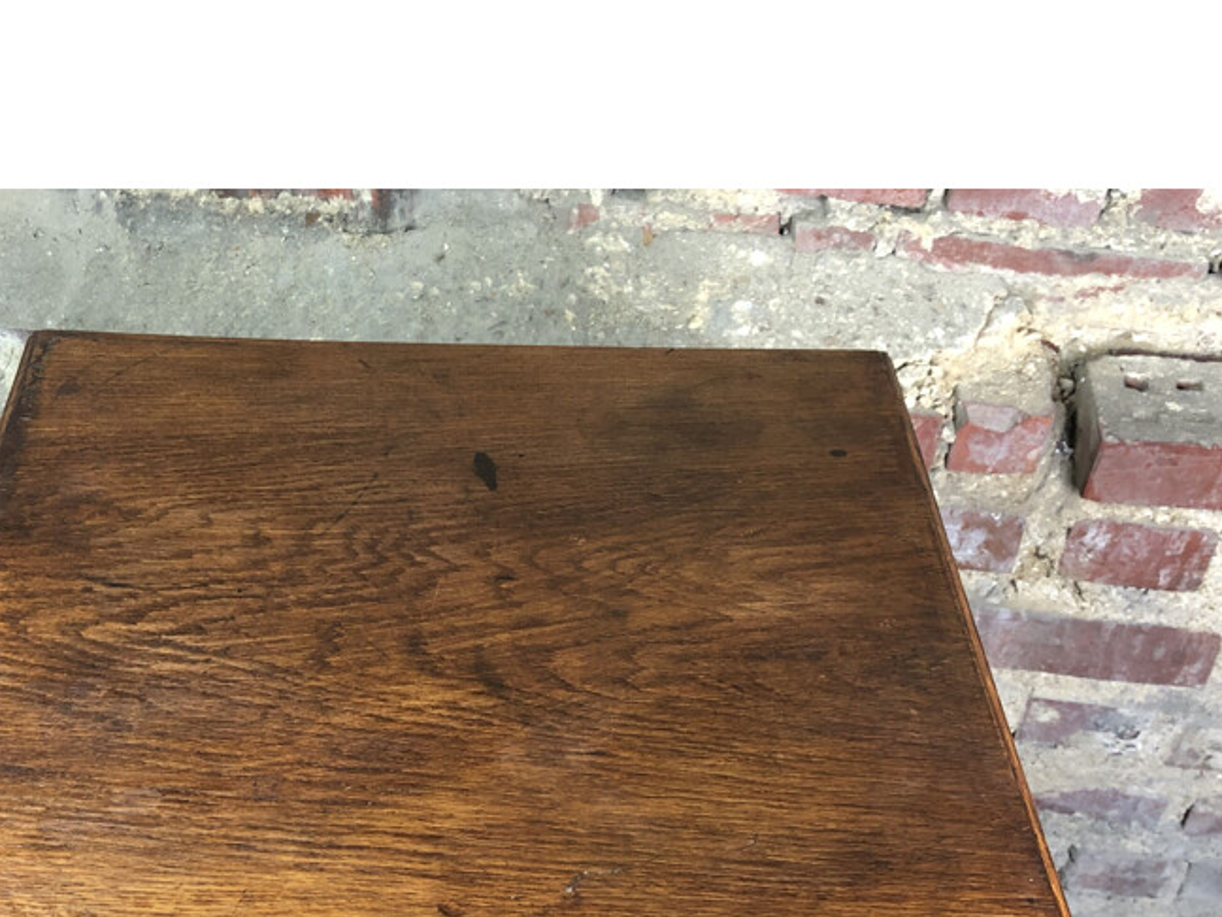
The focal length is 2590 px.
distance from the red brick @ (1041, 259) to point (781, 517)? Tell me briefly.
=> Looks like 0.36m.
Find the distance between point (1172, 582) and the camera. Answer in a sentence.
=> It's about 1.71m away.
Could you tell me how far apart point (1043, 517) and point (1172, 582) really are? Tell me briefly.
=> About 0.10m apart.
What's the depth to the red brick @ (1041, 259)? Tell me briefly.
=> Somewhere near 1.63m.
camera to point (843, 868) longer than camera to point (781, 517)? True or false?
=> false
